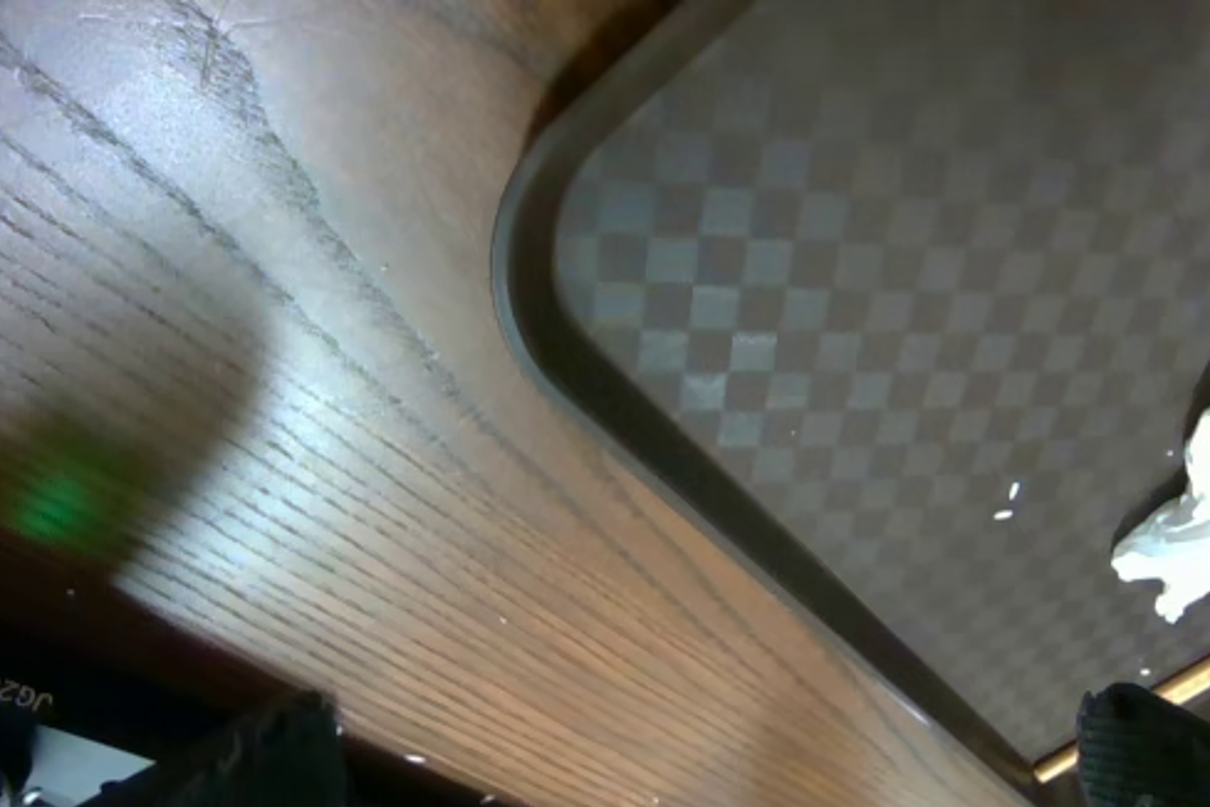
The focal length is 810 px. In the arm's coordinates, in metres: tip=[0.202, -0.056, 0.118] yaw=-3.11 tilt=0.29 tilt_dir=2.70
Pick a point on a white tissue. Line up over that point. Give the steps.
White tissue: at (1206, 535)
Going straight down, the gripper lands at: (566, 305)
Offset right in the image ≈ 0.220 m
Offset up in the image ≈ -0.106 m
Image right, in the arm's axes = (cos(yaw), sin(yaw)) = (cos(-3.11), sin(-3.11)) = (-1.000, -0.032)
Image up, in the arm's axes = (-sin(yaw), cos(yaw)) = (0.032, -1.000)
Move = offset right × image right + offset up × image up = 0.220 × (-1.000, -0.032) + (-0.106) × (0.032, -1.000) = (-0.223, 0.099) m
Goal = tip + move = (0.202, -0.056) + (-0.223, 0.099) = (-0.021, 0.043) m
Length of the move = √((-0.223)² + 0.099²) = 0.244 m
Already lined up (within 0.02 m)? 0.244 ≥ 0.02, so no
